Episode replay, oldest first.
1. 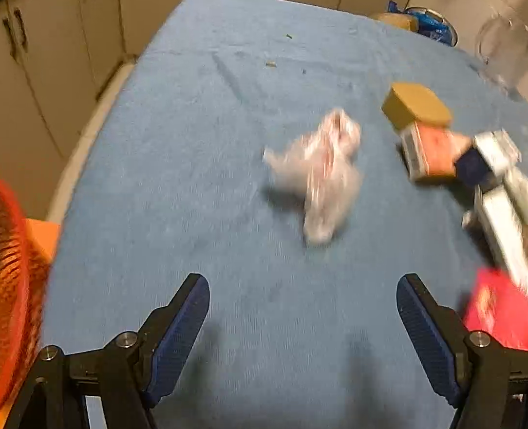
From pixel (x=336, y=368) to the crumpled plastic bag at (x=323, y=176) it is 11.7 cm.
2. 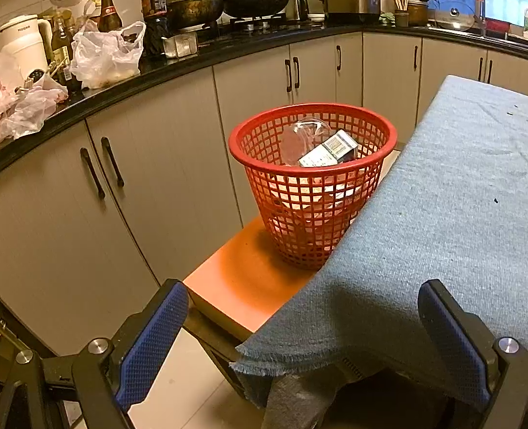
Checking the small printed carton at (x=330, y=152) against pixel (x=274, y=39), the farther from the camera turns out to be pixel (x=274, y=39).
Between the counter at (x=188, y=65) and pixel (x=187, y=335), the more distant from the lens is pixel (x=187, y=335).
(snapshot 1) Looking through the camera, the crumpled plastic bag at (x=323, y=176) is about 17.7 cm away.
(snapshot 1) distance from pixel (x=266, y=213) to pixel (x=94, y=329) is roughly 13.8 cm
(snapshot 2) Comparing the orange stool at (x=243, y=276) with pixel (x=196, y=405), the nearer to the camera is the orange stool at (x=243, y=276).
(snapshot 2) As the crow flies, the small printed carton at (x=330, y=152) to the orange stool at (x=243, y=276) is 21.2 cm.
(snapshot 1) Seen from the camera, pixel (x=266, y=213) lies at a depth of 20.6 cm.
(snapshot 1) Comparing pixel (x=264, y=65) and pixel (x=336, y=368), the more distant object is pixel (x=264, y=65).
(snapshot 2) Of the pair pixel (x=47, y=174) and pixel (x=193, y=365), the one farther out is pixel (x=193, y=365).
